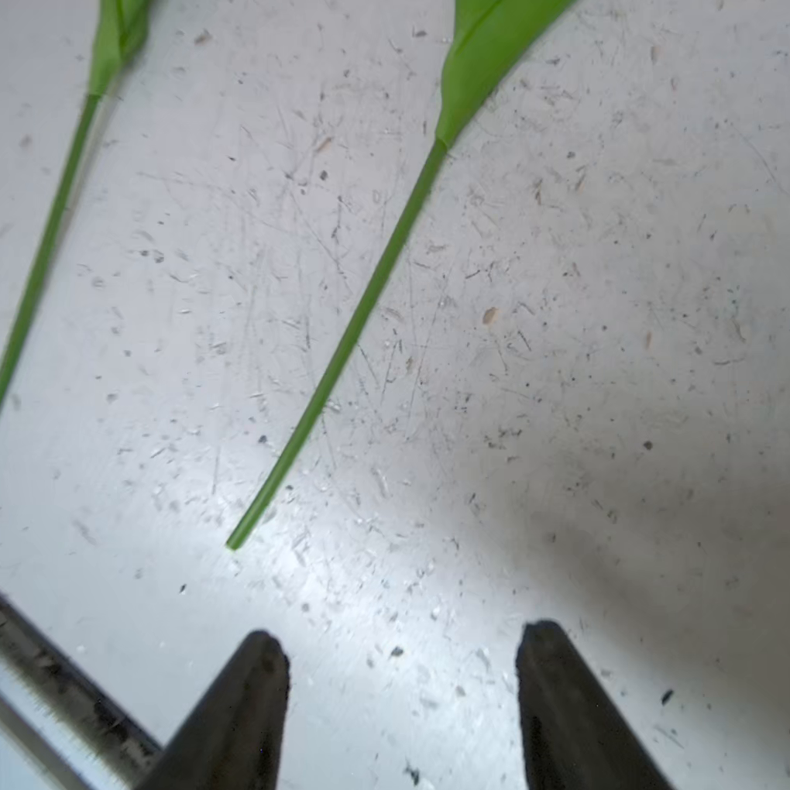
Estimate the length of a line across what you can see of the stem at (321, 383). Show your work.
Physical size ~ 16.7 cm
Endpoints: (236, 548), (446, 146)
Size in the image = sqrt((446 - 236)**2 + (548 - 146)**2) = 454 px
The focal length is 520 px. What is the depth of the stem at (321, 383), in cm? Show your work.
Distance from the camera = focal length * physical size / size in the image = 520 * 16.7 / 454 = 19.1 cm
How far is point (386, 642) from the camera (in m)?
0.189
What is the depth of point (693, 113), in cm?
19.1
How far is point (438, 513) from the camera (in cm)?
19.1
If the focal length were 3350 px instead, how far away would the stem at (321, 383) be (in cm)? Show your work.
Distance from the camera = focal length * physical size / size in the image = 3350 * 16.7 / 454 = 123.2 cm
